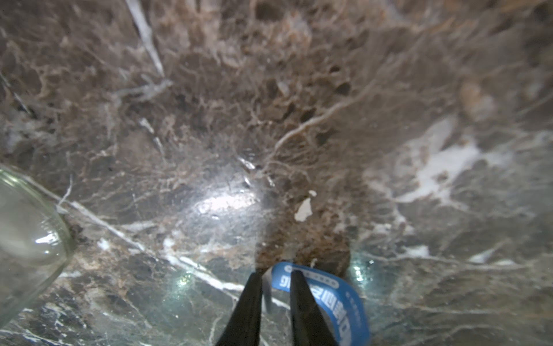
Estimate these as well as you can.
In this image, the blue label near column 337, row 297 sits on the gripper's right.
